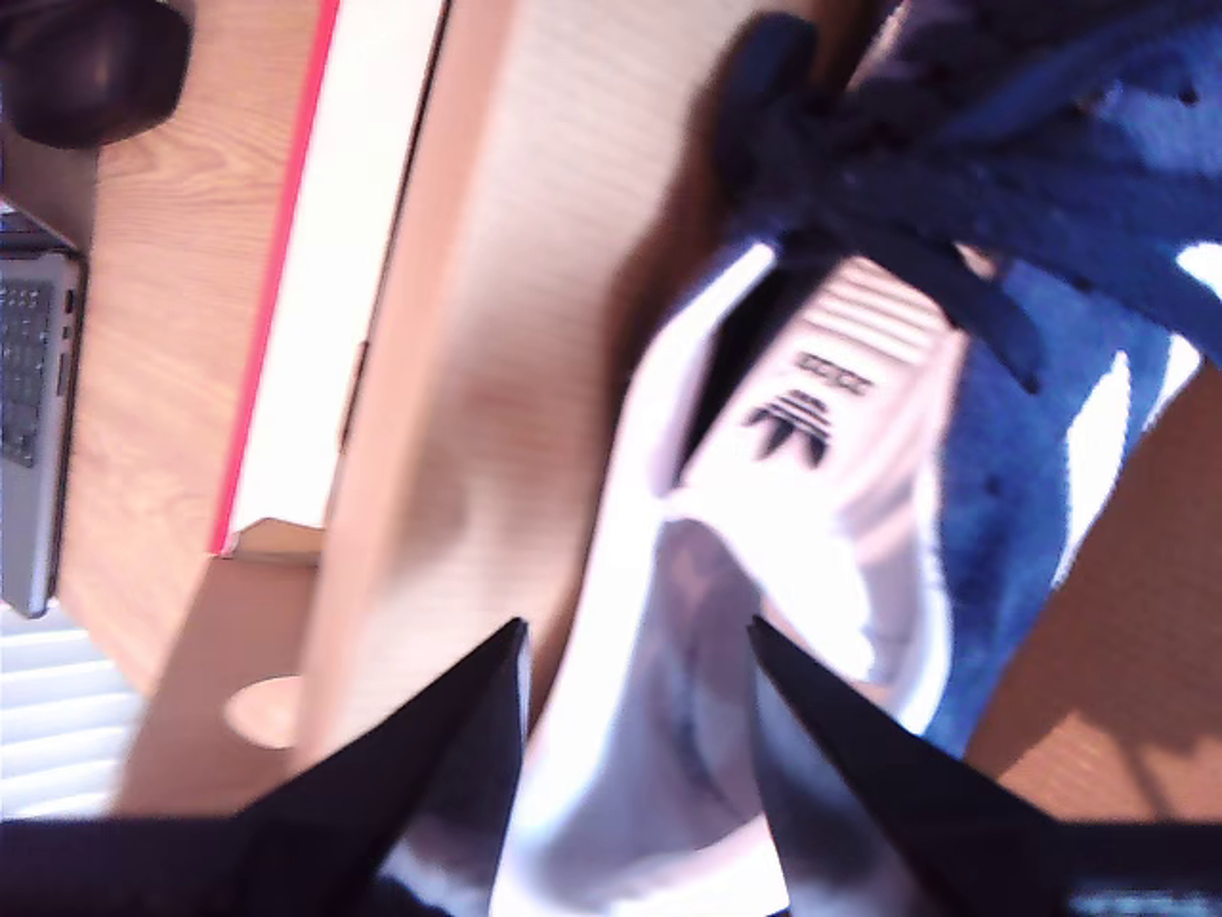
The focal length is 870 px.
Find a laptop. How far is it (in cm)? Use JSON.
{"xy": [29, 423], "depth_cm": 55.1}
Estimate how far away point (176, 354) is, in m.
0.46
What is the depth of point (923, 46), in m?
0.14
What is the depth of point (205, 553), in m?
0.43
